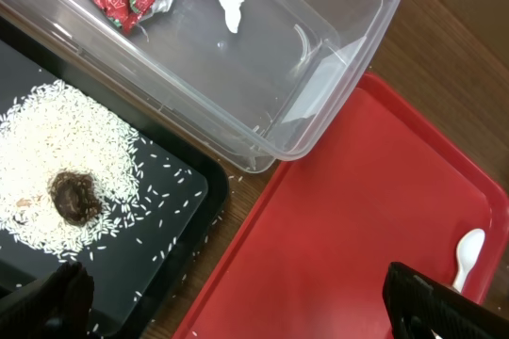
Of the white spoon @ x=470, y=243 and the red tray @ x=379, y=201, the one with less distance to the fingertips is the red tray.
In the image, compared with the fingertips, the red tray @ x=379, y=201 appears higher.
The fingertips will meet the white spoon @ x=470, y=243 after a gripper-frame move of 28.0 cm to the right, 16.7 cm down and 21.9 cm forward.
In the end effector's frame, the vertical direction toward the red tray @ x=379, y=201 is down.
